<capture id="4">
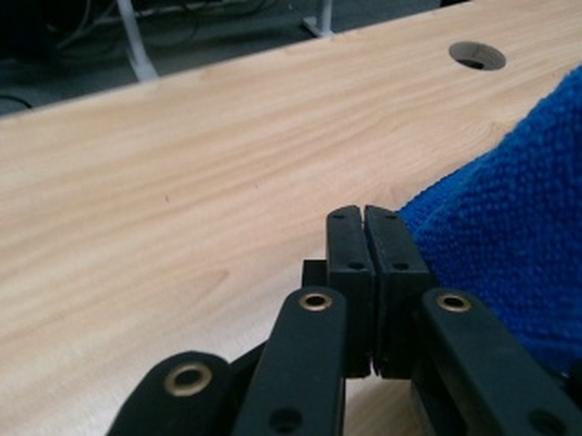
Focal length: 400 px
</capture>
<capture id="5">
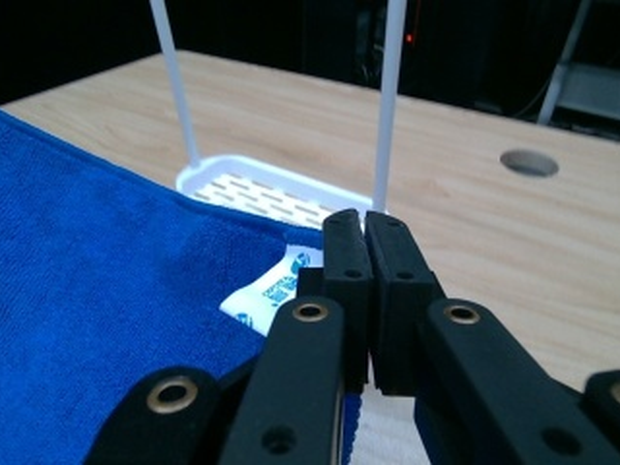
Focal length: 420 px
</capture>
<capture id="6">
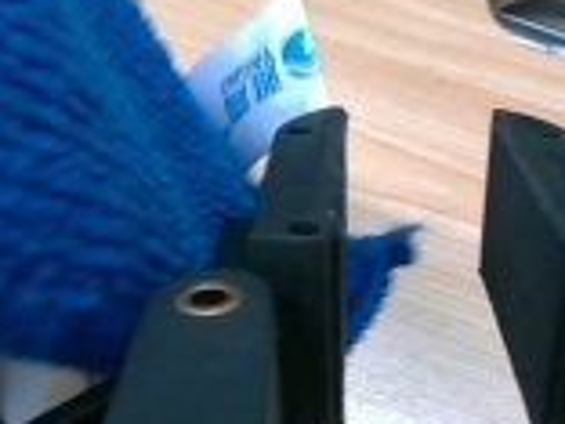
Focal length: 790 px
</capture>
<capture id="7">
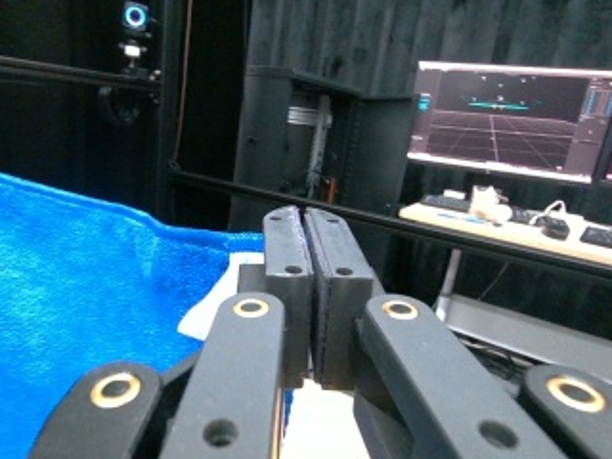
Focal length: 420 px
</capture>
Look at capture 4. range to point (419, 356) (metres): 0.075
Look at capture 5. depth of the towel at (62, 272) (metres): 0.172
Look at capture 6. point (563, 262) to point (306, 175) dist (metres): 0.030
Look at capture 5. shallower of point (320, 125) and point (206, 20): point (320, 125)
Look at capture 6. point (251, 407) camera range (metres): 0.058
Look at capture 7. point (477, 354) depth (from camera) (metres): 1.985
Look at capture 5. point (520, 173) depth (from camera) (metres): 0.354
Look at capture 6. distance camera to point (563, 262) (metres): 0.074
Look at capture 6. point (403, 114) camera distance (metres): 0.217
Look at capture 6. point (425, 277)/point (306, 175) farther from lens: point (425, 277)
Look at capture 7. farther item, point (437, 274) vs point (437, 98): point (437, 274)
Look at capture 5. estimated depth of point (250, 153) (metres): 0.394
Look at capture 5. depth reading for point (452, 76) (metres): 1.635
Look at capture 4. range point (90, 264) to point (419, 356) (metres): 0.169
